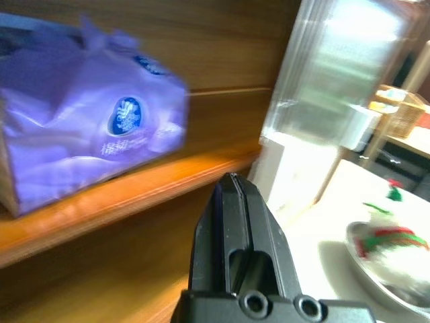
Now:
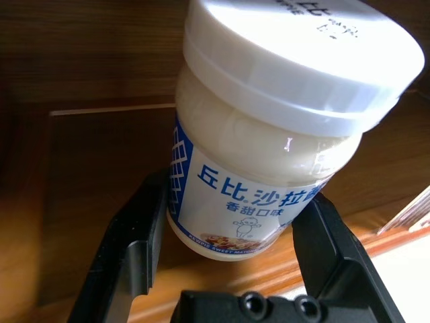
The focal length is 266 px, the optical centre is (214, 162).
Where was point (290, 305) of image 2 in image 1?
on the gripper
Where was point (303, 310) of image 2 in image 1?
on the gripper
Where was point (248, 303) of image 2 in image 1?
on the gripper
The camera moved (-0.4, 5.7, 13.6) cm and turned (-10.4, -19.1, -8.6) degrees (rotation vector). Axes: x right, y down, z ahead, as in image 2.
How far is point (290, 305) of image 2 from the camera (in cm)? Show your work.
Same point in image 1: it moves with the camera, so can't triangulate
Estimated depth ≈ 6.1 cm
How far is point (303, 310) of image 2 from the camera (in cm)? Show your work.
Same point in image 1: it moves with the camera, so can't triangulate
Estimated depth ≈ 6.1 cm
